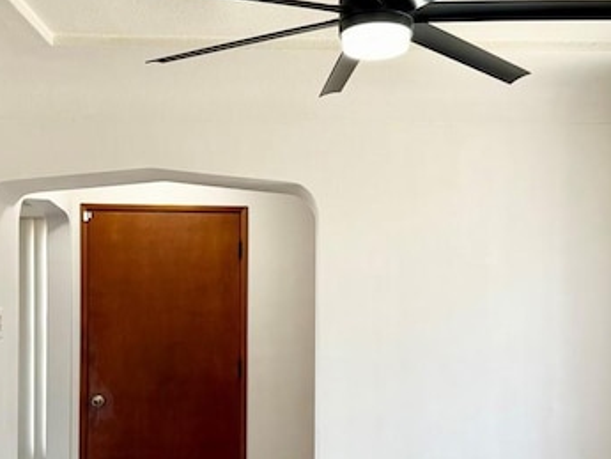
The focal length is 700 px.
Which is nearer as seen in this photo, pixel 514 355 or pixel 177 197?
pixel 514 355

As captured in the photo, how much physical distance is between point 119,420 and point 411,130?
2.51 meters

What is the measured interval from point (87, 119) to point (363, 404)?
173cm

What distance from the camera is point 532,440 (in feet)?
9.77

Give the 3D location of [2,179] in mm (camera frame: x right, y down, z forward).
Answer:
(-1298, -207, 3042)

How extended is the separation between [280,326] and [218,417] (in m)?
0.68

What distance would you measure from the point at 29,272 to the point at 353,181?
10.1 feet

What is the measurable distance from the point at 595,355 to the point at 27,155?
2.63m

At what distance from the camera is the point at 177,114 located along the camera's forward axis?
10.2 feet

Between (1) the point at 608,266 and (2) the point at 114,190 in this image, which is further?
(2) the point at 114,190

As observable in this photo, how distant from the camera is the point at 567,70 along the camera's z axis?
3033 millimetres

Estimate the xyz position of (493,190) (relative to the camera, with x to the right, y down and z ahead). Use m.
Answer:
(0.83, -0.17, 3.11)

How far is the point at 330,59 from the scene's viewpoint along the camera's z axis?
3.01 meters

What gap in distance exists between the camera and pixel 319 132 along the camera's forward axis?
3.12 metres

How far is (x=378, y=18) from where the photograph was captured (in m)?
1.65

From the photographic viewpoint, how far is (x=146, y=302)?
14.0 ft

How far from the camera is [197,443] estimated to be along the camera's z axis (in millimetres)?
4208

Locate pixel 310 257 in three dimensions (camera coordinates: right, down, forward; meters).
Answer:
(0.03, 0.18, 4.36)

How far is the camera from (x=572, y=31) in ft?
8.96

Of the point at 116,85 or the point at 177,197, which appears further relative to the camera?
the point at 177,197

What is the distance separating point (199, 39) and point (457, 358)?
1.70 m
